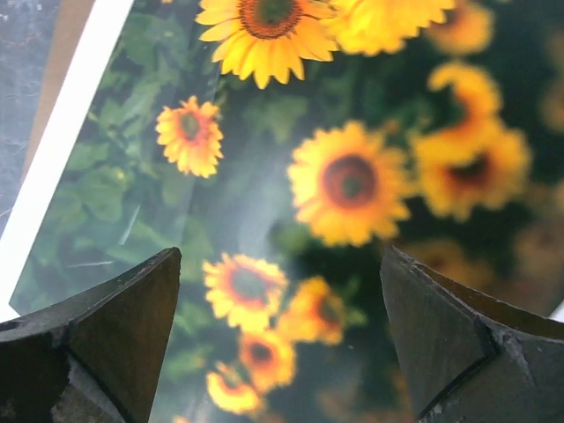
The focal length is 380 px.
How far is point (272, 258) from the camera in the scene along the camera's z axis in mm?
191

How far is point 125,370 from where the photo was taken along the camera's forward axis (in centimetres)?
9.7

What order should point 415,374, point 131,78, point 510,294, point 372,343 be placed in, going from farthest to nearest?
point 131,78 > point 372,343 > point 510,294 > point 415,374

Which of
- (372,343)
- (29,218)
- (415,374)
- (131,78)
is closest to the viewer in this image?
(415,374)

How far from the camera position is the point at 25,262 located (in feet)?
0.84

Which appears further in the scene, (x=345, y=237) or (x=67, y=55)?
(x=67, y=55)

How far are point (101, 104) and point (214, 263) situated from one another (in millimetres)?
117

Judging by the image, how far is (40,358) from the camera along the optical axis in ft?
0.21

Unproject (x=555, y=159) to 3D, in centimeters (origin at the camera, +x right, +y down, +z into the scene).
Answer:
(10.6, -2.0, 14.6)

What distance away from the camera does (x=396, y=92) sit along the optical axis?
0.543 ft

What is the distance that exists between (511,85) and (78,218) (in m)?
0.24

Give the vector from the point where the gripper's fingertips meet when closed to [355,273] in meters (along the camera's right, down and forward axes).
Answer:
(0.035, 0.011, 0.027)

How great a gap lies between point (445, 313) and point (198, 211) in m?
0.14

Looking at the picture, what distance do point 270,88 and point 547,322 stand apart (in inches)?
5.89

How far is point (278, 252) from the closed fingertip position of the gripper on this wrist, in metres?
0.04

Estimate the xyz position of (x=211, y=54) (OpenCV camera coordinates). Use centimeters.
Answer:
(-3.6, -8.1, 19.6)

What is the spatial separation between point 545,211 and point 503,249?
21 millimetres

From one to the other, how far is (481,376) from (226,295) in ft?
0.48

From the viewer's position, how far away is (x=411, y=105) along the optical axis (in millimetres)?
163

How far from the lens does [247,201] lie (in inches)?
7.63

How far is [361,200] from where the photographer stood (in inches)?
6.83

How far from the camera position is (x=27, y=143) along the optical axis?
249 millimetres

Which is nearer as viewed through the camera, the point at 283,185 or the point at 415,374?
the point at 415,374

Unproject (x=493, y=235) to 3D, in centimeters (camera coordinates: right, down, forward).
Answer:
(8.7, 1.0, 15.5)

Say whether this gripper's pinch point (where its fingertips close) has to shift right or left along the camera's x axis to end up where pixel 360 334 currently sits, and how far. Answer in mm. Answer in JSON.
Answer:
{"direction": "right", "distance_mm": 38}

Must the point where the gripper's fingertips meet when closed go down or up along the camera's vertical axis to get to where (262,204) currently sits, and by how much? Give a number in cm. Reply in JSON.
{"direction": "up", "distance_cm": 2.1}

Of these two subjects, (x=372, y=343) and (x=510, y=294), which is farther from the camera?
(x=372, y=343)
